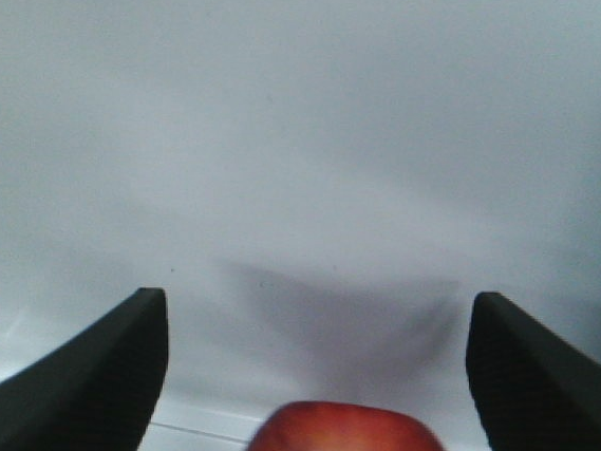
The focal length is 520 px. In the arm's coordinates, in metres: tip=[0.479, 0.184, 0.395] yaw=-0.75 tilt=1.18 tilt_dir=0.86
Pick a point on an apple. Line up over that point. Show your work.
Apple: at (344, 437)
Where the gripper would land: (333, 417)
Offset right in the image ≈ 0.003 m
Offset up in the image ≈ -0.006 m
Image right, in the arm's axes = (cos(yaw), sin(yaw)) = (cos(-0.75), sin(-0.75)) = (0.732, -0.682)
Image up, in the arm's axes = (-sin(yaw), cos(yaw)) = (0.682, 0.732)
Move = offset right · image right + offset up · image up = 0.003 · (0.732, -0.682) + (-0.006) · (0.682, 0.732) = (-0.002, -0.006) m
New position = tip + move = (0.479, 0.184) + (-0.002, -0.006) = (0.477, 0.178) m
Length of the move = √((-0.002)² + (-0.006)²) = 0.006 m
Already lined up (within 0.02 m)? 0.006 < 0.02, so yes
